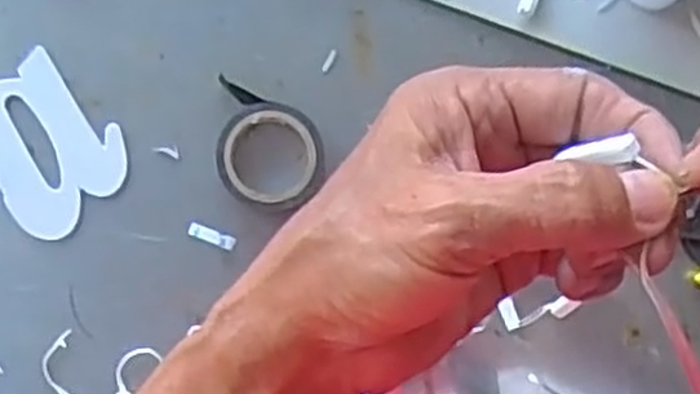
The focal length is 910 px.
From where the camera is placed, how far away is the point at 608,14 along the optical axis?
0.506 metres

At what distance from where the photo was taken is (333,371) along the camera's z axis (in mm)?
270

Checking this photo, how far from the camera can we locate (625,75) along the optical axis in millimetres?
506

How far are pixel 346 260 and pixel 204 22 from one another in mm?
284

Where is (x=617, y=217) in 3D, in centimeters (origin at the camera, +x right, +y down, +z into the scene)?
(7.0, 0.5, 24.0)

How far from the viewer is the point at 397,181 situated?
25.3cm

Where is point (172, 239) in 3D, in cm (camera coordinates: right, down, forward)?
(-9.7, 2.3, 49.1)

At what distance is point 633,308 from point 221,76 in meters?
0.257

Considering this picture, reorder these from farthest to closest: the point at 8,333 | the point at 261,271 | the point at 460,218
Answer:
the point at 8,333, the point at 261,271, the point at 460,218

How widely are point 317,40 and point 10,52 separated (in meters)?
0.167

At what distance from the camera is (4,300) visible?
19.04 inches

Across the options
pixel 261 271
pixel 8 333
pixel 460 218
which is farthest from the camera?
pixel 8 333

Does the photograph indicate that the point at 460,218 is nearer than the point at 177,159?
Yes

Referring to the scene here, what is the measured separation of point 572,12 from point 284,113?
167 mm

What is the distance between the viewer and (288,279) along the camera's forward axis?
256 millimetres

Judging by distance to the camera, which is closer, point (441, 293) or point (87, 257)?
point (441, 293)

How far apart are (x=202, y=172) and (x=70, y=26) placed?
0.107 meters

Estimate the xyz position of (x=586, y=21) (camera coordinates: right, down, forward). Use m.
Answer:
(0.128, -0.095, 0.505)

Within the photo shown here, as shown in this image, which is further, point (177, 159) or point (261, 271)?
point (177, 159)

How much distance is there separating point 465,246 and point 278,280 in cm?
5.6

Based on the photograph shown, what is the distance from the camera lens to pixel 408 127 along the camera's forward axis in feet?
0.866

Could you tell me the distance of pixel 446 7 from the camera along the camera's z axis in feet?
1.650

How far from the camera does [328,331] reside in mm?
257
